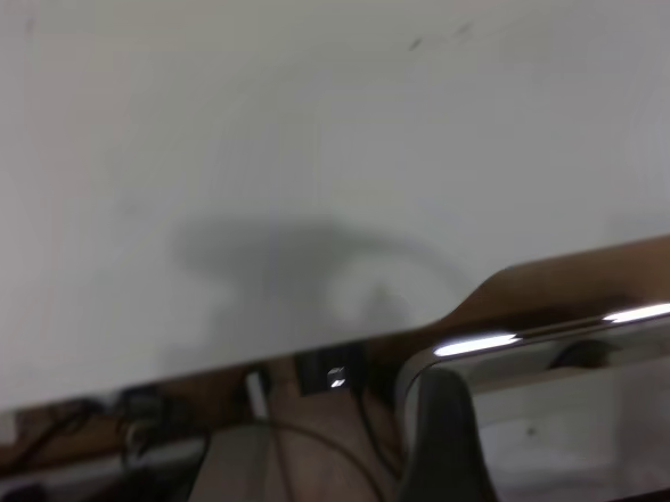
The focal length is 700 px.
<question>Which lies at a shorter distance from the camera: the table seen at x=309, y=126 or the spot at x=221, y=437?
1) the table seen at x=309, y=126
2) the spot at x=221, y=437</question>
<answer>1)</answer>
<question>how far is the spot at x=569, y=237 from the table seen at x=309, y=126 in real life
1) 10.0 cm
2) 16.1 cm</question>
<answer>2)</answer>
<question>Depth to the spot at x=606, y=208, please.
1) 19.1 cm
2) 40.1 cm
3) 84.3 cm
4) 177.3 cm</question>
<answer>2)</answer>
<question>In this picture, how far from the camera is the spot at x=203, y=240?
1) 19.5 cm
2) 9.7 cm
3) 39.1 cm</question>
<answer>3)</answer>
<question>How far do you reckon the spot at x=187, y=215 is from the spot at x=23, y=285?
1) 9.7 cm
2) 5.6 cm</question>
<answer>1)</answer>
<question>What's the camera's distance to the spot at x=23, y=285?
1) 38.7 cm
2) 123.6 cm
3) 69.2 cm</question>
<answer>1)</answer>
